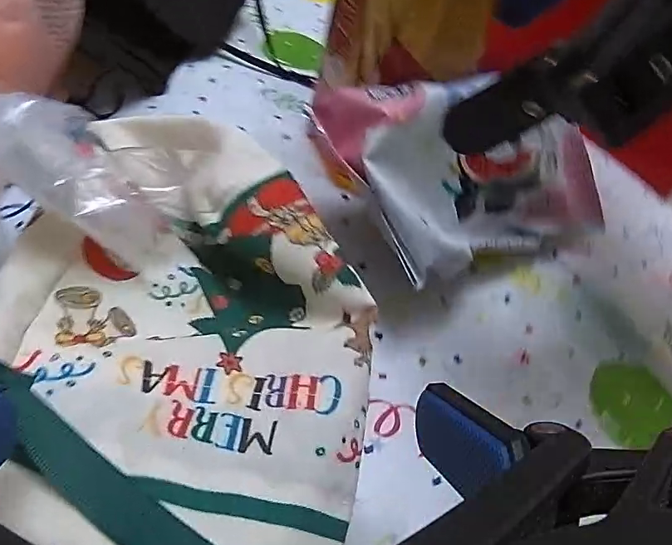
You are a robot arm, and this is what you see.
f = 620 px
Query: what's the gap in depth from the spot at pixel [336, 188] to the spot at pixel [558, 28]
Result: around 4.8 centimeters
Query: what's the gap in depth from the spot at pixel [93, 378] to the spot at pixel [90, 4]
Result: around 12.6 centimeters
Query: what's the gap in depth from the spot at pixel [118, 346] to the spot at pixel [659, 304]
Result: around 7.8 centimeters
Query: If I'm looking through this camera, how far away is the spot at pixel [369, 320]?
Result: around 19.9 centimeters
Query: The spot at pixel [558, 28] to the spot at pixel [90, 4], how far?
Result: around 26.9 centimeters
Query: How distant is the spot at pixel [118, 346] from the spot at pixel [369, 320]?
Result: around 8.2 centimeters
